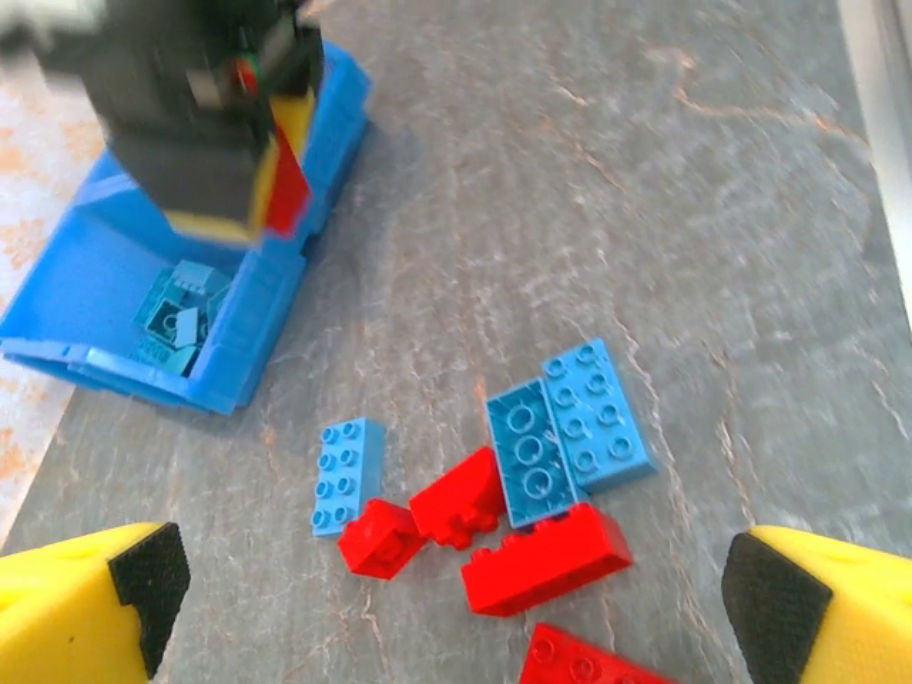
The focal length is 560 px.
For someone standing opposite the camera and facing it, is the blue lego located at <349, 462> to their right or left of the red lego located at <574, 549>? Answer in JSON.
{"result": "right"}

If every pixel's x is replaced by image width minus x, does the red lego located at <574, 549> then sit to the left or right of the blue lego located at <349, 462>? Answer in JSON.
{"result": "left"}

